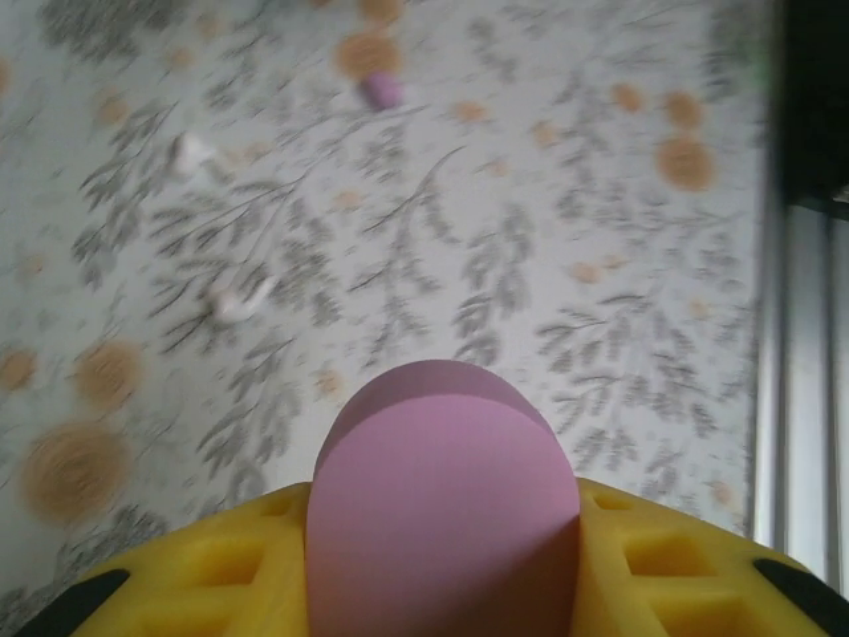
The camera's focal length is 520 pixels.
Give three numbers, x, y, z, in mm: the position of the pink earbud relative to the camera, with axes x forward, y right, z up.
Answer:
(288, -26, 128)
